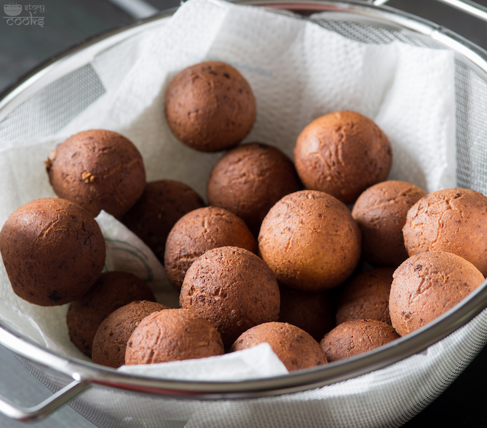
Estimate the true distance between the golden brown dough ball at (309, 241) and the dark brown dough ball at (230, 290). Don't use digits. four centimetres
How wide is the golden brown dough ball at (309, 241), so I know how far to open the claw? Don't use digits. four centimetres
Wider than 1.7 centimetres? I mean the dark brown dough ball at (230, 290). yes
